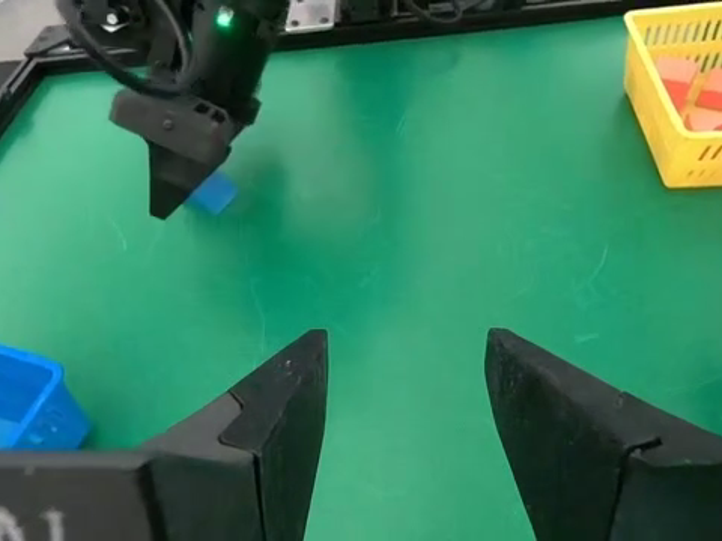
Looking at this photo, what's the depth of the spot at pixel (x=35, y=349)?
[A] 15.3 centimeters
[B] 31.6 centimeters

[B]

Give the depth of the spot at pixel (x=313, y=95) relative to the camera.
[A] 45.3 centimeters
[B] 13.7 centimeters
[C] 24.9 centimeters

[A]

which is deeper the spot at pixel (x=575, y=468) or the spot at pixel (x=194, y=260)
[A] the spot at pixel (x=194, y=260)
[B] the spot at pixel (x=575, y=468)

[A]

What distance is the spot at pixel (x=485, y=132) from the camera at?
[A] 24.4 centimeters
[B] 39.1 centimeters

[B]

